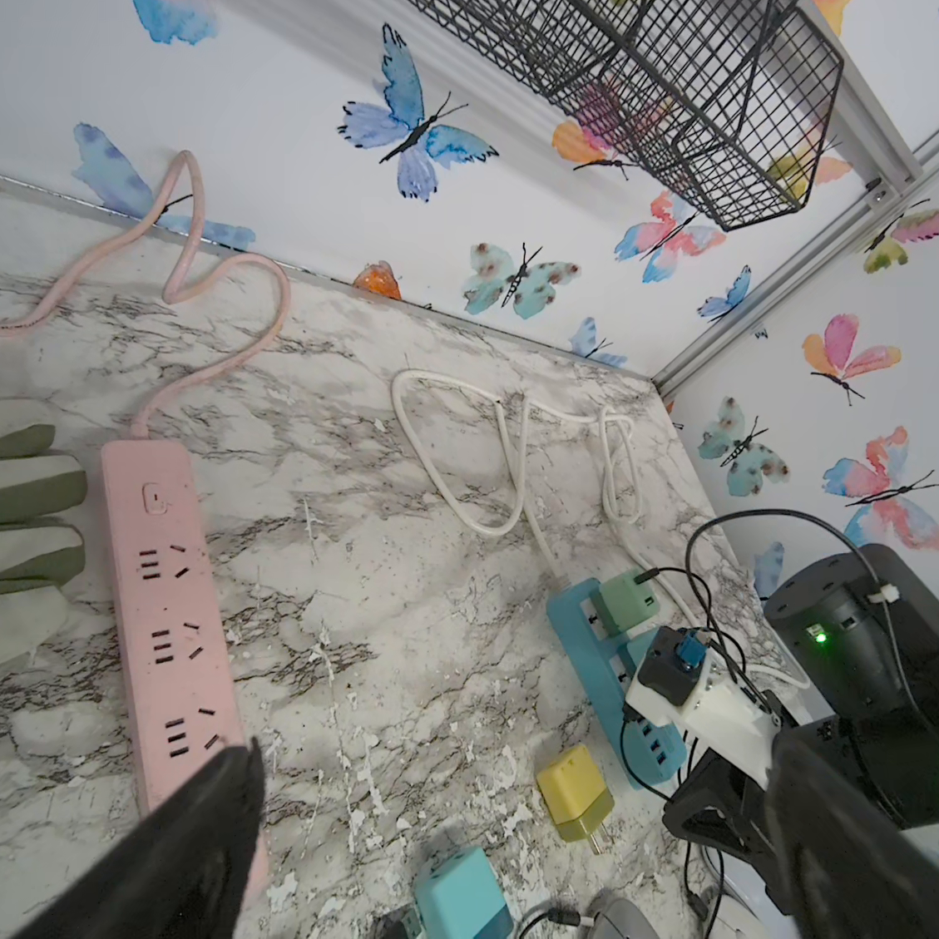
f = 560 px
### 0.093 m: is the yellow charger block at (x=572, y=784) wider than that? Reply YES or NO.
NO

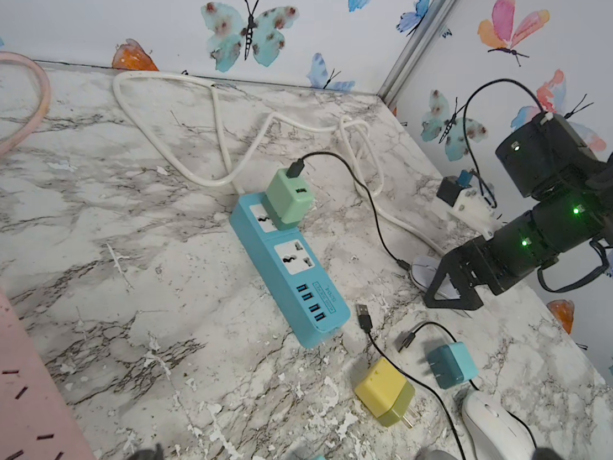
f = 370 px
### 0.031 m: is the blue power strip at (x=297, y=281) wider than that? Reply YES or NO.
YES

